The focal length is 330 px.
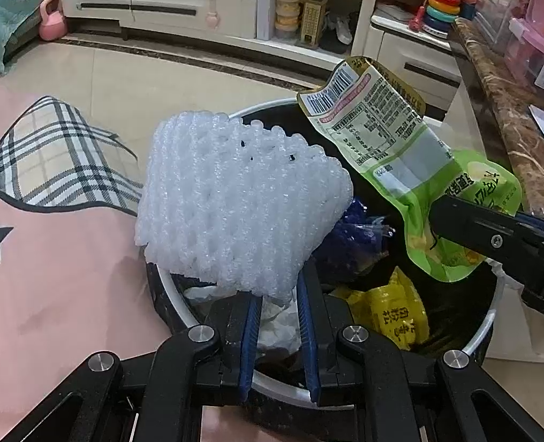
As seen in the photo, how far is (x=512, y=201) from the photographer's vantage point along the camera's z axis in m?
0.13

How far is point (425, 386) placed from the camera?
0.07 m

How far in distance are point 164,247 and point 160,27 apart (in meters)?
1.42

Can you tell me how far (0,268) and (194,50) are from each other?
132.1cm

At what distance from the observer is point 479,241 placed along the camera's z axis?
0.11 metres

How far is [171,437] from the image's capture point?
0.162 feet

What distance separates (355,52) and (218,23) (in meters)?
0.53

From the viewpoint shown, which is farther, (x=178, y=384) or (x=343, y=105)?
(x=343, y=105)

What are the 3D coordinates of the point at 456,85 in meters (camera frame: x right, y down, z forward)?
(0.621, -0.438, 0.911)

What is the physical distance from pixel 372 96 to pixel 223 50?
1.25m

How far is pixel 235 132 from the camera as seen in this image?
0.10 meters

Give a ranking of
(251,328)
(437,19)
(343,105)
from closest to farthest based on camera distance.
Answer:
(251,328), (343,105), (437,19)

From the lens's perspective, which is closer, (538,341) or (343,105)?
(343,105)

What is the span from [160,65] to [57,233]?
4.029ft

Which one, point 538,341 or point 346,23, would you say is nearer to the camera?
point 538,341

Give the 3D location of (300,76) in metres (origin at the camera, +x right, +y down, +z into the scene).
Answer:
(0.105, -0.537, 1.149)

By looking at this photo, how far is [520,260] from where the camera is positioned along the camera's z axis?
87 millimetres

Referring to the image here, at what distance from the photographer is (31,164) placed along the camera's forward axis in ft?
0.68

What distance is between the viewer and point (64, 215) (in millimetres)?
187

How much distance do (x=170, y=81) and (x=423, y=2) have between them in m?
0.95

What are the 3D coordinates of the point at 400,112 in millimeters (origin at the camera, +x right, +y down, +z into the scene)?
(59, -49, 138)

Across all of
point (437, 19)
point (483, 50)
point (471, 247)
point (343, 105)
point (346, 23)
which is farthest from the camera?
point (346, 23)

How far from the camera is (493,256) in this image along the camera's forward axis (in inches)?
4.08
